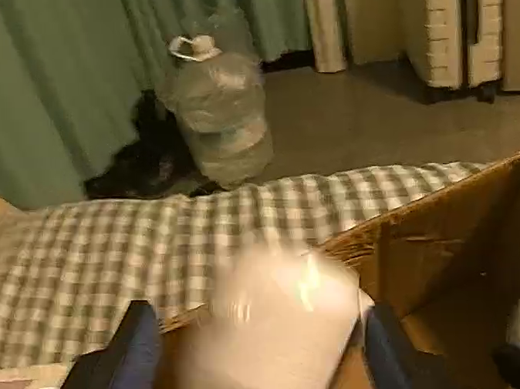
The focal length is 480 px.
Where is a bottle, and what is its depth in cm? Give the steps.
Position in the image: (218, 86)
Opposite edges: (177, 117), (263, 103)
Size in the image = √((263 - 177)² + (117 - 103)²) = 87 px
Real size ≈ 27.1 cm
Distance from the camera = focal length · real size / size in the image = 480 · 27.1 / 87 = 149.5 cm
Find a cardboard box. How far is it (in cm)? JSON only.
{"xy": [454, 260], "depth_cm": 23.9}
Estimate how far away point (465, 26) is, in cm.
142.0
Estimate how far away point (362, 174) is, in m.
0.37
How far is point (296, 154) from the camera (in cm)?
162.9
